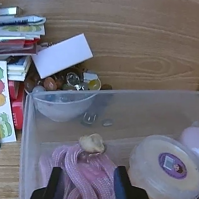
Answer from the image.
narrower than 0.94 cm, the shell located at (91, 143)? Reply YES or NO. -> NO.
